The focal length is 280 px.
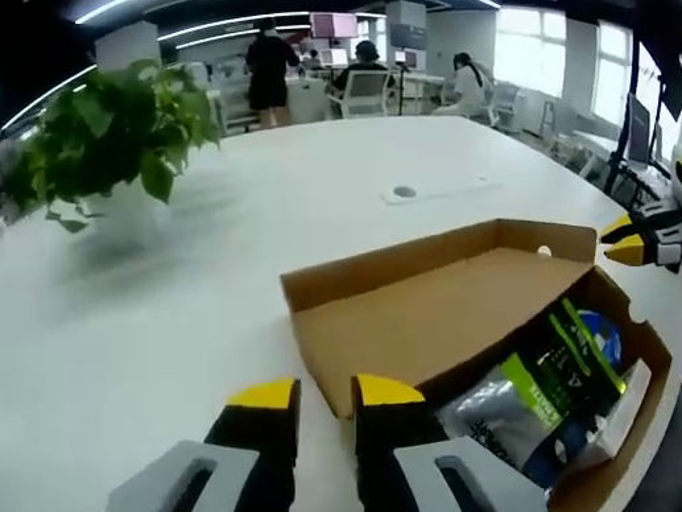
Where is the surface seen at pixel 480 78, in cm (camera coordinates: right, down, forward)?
(174.7, -215.6, 259.6)

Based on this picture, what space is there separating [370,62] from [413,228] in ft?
7.783

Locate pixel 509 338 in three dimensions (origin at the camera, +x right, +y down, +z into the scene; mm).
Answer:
(120, 58, 165)

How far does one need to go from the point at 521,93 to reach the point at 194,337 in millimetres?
5400

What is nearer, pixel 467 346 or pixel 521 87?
pixel 467 346

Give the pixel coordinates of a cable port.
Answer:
[404,192]

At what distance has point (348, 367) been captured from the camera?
16.0 centimetres

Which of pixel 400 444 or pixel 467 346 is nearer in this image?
pixel 400 444

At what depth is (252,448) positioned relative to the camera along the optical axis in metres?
0.064

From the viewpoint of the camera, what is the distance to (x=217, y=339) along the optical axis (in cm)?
26.0

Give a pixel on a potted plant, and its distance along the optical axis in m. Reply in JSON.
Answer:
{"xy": [106, 151], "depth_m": 0.235}

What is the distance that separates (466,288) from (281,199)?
347mm

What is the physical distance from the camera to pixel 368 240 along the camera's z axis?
38.2cm

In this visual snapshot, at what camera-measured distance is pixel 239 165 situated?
24.37 inches

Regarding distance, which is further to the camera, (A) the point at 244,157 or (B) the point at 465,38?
(B) the point at 465,38

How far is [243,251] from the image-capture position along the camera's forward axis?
37.1 cm

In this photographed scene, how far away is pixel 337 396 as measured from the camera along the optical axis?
13.1 centimetres

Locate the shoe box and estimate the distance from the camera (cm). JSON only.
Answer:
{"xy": [475, 335], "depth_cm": 16.9}

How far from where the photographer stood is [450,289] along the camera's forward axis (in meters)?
0.254

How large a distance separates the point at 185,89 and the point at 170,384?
0.429 metres

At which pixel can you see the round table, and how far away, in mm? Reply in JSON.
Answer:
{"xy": [158, 296], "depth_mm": 303}
